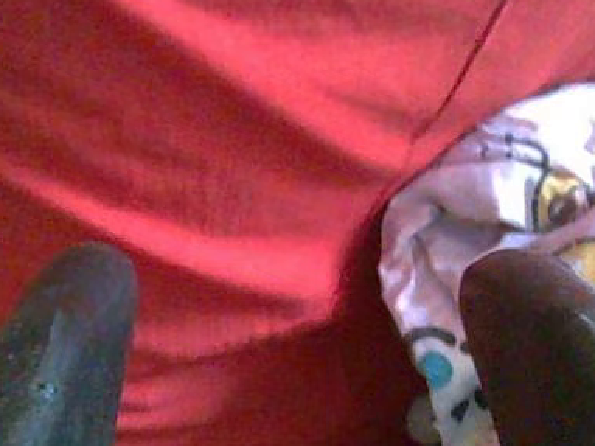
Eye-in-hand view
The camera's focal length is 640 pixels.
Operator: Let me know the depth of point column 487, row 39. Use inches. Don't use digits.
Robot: Twelve inches.
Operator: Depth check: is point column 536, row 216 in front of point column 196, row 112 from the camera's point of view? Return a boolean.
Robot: False
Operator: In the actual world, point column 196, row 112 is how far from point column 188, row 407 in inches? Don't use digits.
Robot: Ten inches.
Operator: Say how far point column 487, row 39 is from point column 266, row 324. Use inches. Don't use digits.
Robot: Eight inches.
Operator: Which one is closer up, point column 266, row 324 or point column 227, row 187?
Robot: Point column 227, row 187.
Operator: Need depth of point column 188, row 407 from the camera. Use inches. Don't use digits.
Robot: Seventeen inches.
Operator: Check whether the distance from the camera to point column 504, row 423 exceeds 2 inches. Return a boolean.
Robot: True
